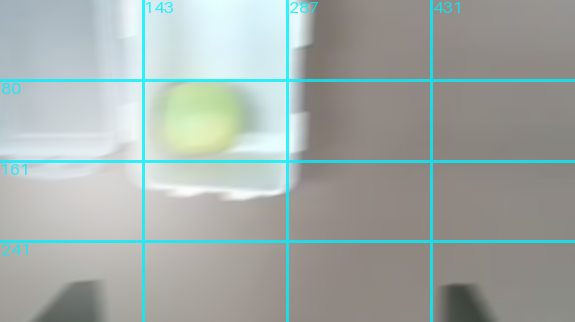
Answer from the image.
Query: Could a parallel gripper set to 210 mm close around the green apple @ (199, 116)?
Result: Yes.
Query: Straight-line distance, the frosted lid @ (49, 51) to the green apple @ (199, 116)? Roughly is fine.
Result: About 202 mm.
